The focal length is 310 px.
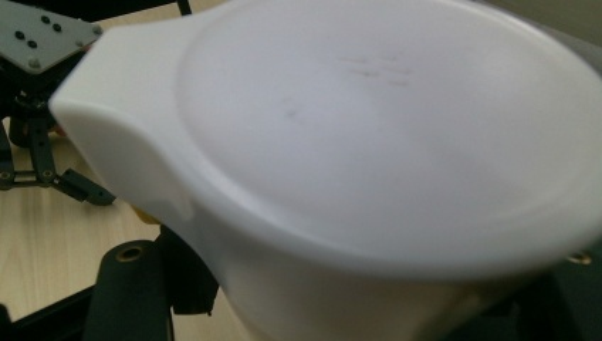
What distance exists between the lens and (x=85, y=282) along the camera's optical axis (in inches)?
8.65

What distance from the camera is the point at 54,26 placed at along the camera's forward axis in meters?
0.192

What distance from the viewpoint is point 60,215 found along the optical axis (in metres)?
0.252

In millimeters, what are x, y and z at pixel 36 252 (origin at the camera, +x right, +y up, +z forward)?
(-204, -63, 236)

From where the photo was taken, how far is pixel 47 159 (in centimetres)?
21.6

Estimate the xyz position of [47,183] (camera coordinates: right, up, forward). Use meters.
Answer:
(-0.179, -0.010, 0.217)

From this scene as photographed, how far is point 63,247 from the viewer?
23.7 cm

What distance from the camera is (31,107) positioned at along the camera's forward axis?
215 mm

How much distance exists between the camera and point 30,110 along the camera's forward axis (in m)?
0.216

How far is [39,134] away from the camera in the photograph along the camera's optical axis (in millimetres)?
219

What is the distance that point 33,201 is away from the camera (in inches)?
10.27
